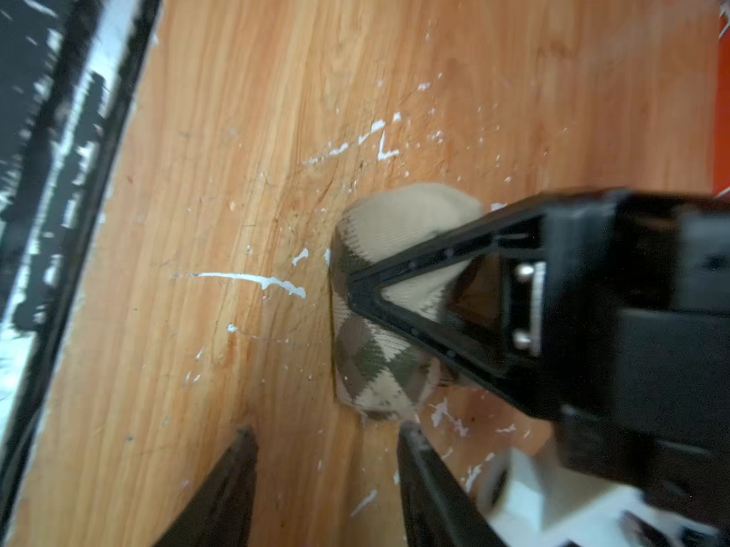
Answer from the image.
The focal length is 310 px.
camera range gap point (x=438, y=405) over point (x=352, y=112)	35 mm
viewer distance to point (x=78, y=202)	102 mm
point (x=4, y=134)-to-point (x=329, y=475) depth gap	68 mm
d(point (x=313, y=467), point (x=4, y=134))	179 mm
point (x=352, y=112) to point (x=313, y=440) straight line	163 mm
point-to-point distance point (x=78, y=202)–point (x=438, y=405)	209 mm
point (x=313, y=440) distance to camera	153 mm
